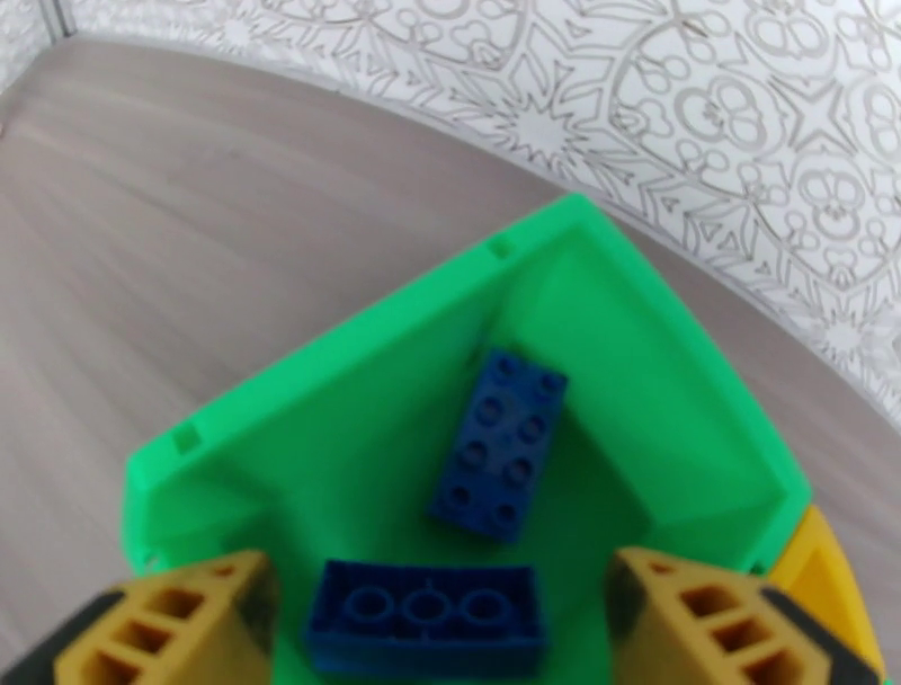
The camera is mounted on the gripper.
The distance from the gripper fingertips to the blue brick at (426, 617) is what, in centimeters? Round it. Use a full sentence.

The gap from the gripper tips to the blue brick at (426, 617) is around 1 cm.

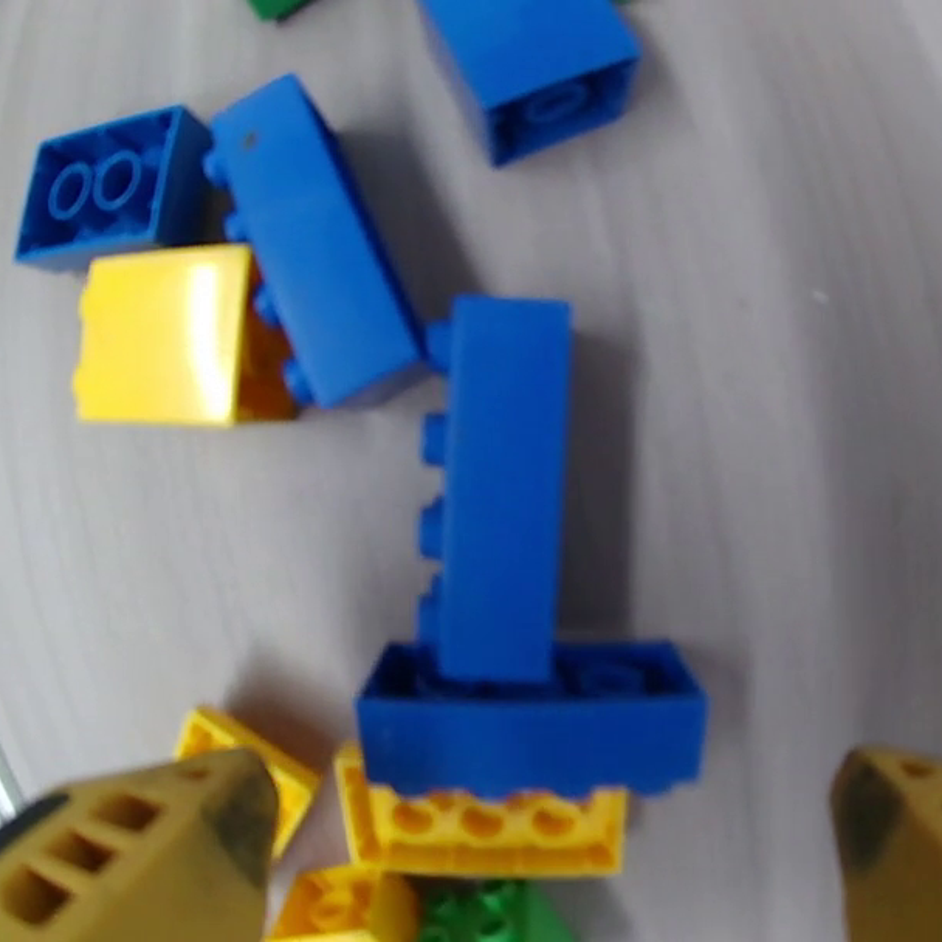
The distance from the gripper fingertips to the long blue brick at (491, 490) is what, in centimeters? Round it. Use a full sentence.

The gap from the gripper tips to the long blue brick at (491, 490) is around 5 cm.

